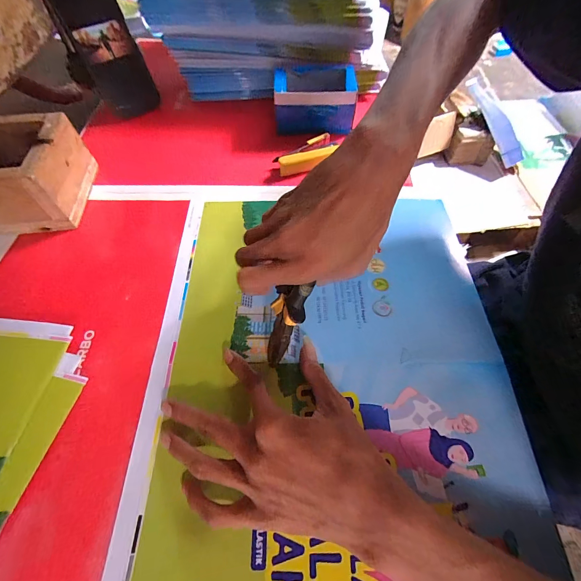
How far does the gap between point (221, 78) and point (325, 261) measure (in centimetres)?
45.0

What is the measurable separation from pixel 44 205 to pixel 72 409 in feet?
0.76

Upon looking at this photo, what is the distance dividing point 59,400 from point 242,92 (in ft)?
1.69

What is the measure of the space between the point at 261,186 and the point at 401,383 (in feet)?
0.97

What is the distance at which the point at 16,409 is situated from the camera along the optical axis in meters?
0.26

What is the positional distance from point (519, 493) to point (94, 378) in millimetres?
362

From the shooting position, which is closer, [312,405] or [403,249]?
[312,405]

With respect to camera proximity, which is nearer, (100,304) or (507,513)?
(507,513)

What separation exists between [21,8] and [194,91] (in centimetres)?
33.1

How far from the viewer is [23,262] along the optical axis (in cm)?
36.1

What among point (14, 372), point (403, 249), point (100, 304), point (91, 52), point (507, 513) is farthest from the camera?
point (91, 52)

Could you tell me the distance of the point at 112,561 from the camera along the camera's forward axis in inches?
8.61

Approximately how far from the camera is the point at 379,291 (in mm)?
331

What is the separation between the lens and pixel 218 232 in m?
0.38

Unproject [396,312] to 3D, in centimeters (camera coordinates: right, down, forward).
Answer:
(10.8, 2.3, 31.7)

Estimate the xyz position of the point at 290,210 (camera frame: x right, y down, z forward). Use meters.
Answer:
(0.000, -0.058, 0.230)

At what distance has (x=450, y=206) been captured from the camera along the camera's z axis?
1.43 m

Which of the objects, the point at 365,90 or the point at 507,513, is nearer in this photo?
the point at 507,513

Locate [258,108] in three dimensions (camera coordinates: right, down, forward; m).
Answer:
(-0.055, -0.310, 0.536)

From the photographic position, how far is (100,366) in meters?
0.29

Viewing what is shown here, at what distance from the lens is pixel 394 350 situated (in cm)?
29.5

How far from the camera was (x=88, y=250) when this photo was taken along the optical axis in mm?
374

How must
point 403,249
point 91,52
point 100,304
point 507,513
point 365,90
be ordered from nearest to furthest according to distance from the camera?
point 507,513
point 100,304
point 403,249
point 91,52
point 365,90
